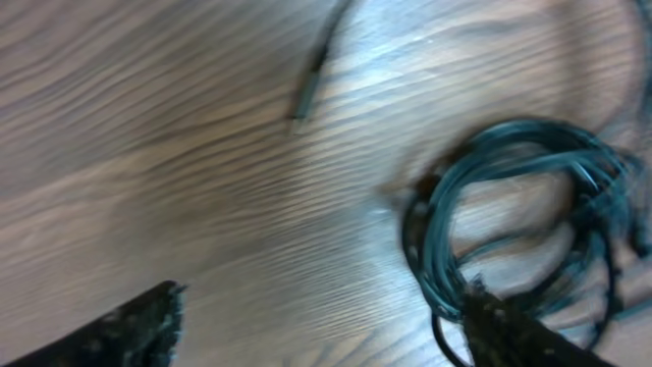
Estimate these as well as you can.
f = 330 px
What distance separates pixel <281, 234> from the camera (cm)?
It's about 19.0cm away.
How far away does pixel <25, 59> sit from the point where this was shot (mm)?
The camera is 152mm from pixel <25, 59>.
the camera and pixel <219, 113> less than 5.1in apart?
Nope
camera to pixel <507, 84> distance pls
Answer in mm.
Maybe 165mm.
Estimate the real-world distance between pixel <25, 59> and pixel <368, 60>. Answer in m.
Approximately 0.159m.
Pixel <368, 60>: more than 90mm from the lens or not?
Yep
